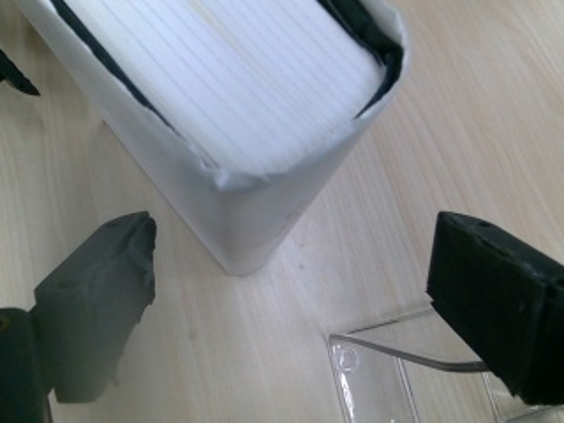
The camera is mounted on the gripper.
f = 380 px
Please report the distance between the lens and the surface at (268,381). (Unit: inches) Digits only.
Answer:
9.6
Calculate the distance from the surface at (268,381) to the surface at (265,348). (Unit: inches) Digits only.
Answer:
0.8
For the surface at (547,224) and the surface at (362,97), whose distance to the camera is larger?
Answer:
surface at (547,224)
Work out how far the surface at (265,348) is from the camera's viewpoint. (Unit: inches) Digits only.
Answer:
9.8
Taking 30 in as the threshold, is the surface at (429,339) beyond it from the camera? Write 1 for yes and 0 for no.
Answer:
0
